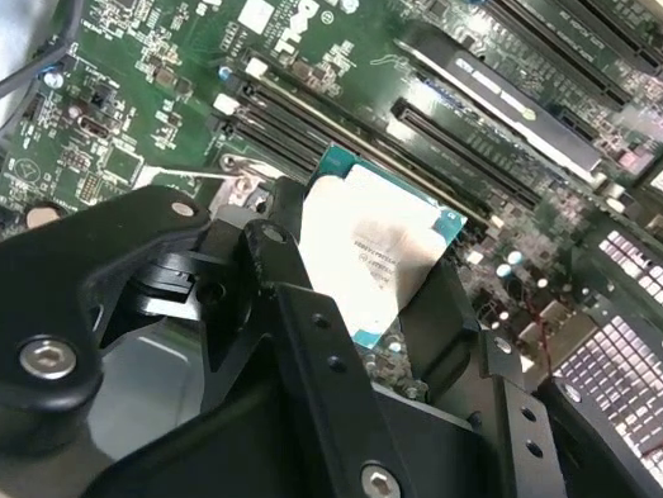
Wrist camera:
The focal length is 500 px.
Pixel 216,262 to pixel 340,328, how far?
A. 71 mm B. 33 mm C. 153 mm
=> B
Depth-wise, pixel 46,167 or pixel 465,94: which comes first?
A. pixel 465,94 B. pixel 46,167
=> A
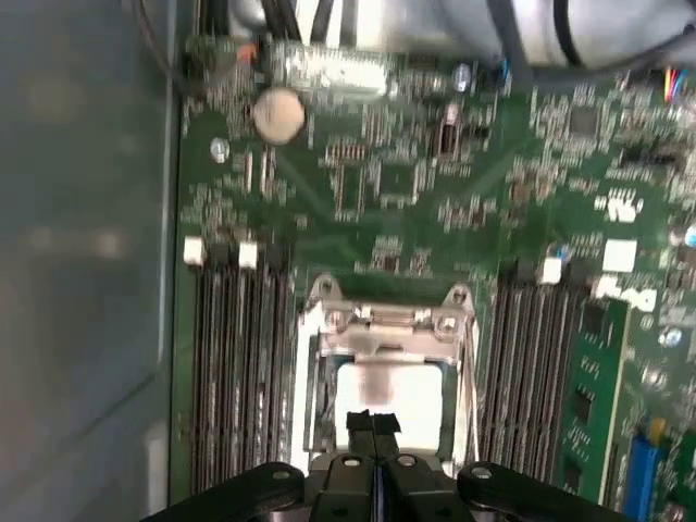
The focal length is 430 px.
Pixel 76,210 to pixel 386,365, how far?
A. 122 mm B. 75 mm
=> A
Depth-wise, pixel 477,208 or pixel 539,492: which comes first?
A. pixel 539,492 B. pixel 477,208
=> A
